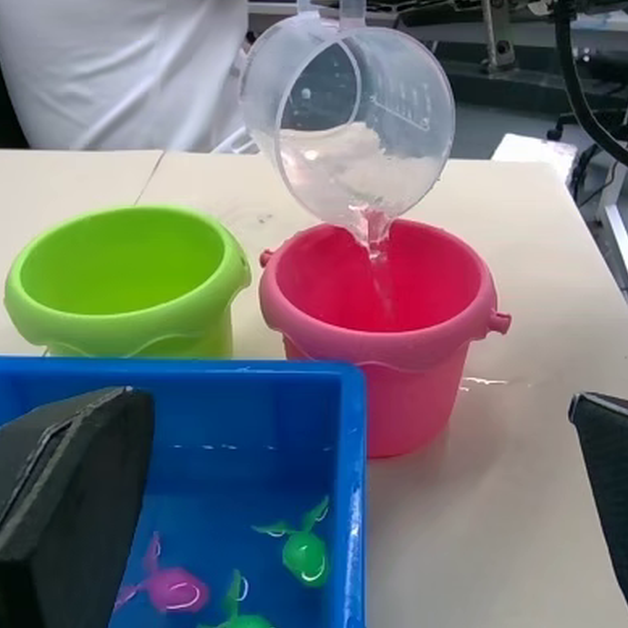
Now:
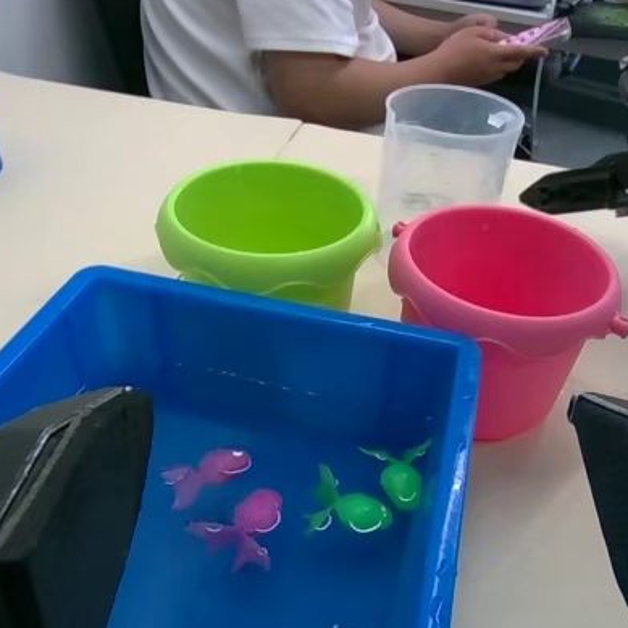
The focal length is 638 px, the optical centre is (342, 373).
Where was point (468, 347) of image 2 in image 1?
[351, 375]
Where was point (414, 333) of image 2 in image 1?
[293, 369]
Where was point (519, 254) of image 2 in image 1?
[391, 263]
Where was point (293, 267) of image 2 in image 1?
[155, 322]
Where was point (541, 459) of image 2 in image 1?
[449, 464]
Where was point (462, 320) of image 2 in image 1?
[339, 348]
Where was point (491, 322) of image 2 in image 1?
[368, 345]
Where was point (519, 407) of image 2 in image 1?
[416, 419]
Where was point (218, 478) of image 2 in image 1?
hidden
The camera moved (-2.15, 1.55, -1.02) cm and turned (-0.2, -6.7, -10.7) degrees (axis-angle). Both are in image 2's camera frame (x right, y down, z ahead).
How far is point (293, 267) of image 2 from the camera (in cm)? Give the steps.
In image 1: (155, 322)
Lens distortion: small
With the camera's turn undone = (155, 322) rotated by (0.2, 6.7, 10.7) degrees = (246, 295)
Disparity in x = 246 - 293 = -47 px
Pixels from centre = 246 - 342 = -96 px
Depth = (focal length * move right - pixels from centre * move ahead) / disparity = (638 * (-2.15) - (-96) * (-1.02)) / (-47) = (-1371.7 - 97.92) / (-47) = -1469.62 / (-47) = 31.3 cm
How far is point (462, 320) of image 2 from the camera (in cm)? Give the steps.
In image 1: (339, 348)
Lens distortion: small
With the camera's turn undone = (339, 348) rotated by (0.2, 6.7, 10.7) degrees = (418, 352)
Disparity in x = 418 - 462 = -44 px
Pixels from centre = 418 - 342 = 76 px
Depth = (focal length * move right - pixels from centre * move ahead) / disparity = (638 * (-2.15) - 76 * (-1.02)) / (-44) = (-1371.7 - (-77.52)) / (-44) = -1294.18 / (-44) = 29.4 cm
